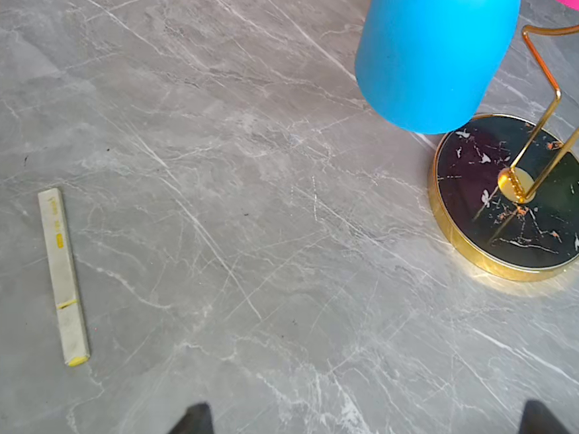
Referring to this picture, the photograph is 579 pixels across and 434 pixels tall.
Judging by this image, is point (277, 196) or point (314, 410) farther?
point (277, 196)

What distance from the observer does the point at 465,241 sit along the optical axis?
353mm

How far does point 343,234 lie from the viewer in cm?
37.5

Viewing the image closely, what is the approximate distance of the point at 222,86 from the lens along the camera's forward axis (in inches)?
17.46

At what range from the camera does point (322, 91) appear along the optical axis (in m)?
0.443

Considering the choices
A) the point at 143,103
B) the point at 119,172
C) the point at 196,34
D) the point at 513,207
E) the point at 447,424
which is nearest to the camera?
the point at 447,424

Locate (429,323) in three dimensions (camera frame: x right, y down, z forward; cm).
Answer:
(11.1, 7.7, 34.2)

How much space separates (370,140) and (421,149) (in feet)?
0.163

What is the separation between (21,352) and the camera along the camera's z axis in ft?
1.125

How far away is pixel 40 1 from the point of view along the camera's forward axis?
48.8 cm

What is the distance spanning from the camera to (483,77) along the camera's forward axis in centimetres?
21.5

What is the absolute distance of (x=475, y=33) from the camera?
0.190m

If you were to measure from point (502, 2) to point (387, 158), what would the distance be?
228 mm

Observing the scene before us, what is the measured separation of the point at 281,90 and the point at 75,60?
0.634 feet

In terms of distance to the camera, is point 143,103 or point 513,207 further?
point 143,103

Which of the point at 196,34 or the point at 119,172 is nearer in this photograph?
the point at 119,172

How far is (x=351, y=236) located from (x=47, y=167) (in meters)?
0.254

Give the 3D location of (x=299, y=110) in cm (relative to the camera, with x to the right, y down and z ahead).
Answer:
(1.2, -9.8, 43.1)

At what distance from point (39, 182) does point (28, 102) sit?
0.271ft

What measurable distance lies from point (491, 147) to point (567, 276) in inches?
4.97

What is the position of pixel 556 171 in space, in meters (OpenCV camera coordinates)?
(0.249, -0.039, 0.376)

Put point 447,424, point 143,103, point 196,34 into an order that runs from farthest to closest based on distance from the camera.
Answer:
point 196,34, point 143,103, point 447,424

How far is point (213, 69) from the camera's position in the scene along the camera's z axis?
453 millimetres
